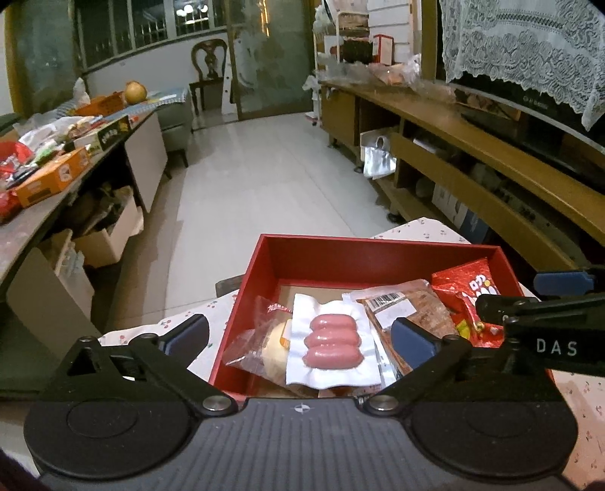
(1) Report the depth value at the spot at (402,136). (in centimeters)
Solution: Roughly 68.3 cm from the viewpoint.
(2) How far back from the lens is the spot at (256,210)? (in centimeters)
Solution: Its depth is about 101.9 cm.
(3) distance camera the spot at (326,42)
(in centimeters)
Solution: I'd estimate 135.0 cm.
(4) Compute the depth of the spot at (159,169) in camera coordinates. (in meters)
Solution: I'd estimate 1.075 m.
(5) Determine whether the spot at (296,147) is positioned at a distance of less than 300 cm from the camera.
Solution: Yes.
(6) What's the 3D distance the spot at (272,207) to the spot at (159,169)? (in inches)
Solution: They're about 21.8 in apart.
